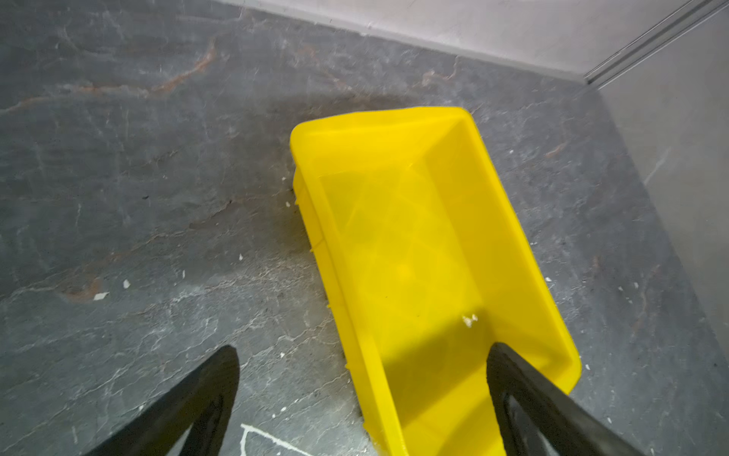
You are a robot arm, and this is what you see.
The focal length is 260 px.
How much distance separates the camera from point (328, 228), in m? I'd say 0.167m.
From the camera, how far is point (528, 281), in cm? Maybe 23.1cm.
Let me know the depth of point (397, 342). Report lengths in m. About 0.237m from the camera.
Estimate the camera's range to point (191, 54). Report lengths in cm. About 24.8cm from the camera.
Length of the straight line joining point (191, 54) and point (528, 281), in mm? Around 375mm, point to point.
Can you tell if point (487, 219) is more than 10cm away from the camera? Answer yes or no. Yes.
